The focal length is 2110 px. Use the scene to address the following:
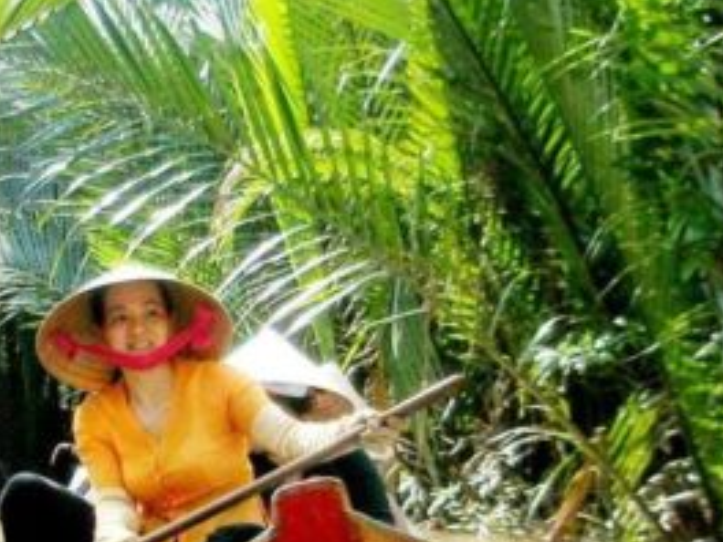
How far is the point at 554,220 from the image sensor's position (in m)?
8.27

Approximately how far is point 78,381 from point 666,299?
3429mm

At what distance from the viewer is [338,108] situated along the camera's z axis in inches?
351

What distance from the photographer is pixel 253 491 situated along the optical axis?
14.7 ft

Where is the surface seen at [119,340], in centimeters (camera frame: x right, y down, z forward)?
(-57, 16, 495)

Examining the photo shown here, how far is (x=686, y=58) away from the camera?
7360mm

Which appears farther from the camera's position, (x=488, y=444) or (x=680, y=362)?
(x=488, y=444)

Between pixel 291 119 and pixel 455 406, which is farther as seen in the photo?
pixel 455 406

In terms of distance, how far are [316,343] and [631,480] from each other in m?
2.30

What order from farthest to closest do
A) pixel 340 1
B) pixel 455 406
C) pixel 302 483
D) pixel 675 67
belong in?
pixel 455 406 → pixel 340 1 → pixel 675 67 → pixel 302 483

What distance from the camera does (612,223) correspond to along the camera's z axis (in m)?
7.95

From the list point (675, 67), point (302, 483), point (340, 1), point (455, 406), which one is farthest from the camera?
point (455, 406)

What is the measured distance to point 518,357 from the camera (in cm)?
886

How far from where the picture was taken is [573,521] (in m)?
9.35

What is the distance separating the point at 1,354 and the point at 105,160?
302 inches

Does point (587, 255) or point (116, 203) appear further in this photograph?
point (116, 203)

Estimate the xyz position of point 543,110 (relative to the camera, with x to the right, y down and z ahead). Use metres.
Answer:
(0.69, -0.61, 8.14)

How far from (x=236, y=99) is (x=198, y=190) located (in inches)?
18.1

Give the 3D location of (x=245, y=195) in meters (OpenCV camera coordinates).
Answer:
(-0.48, -0.31, 8.74)

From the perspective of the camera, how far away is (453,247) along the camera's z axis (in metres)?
8.72

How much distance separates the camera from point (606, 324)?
8.43m

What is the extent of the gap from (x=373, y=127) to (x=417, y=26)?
85 cm

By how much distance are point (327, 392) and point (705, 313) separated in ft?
8.82
